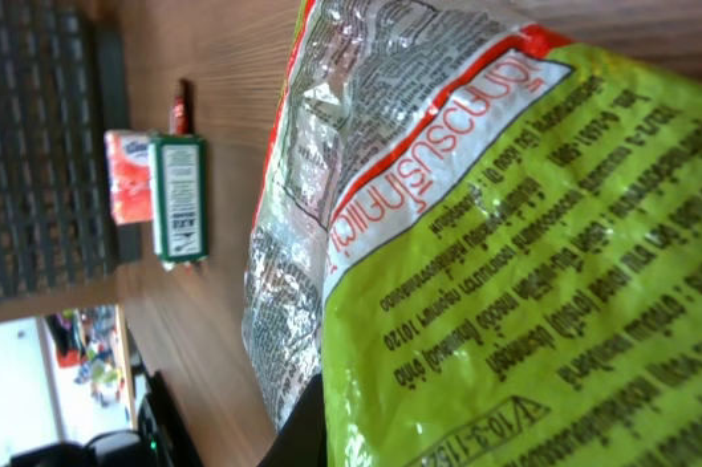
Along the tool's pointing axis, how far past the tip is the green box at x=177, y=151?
0.222 metres
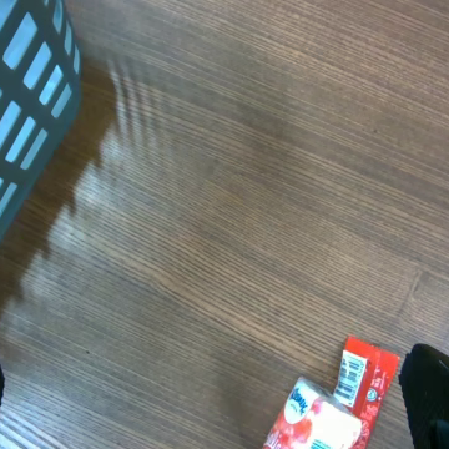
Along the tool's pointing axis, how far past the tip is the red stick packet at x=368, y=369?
0.129 metres
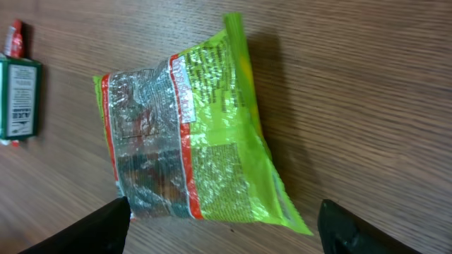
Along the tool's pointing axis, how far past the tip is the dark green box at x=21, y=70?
0.175 metres
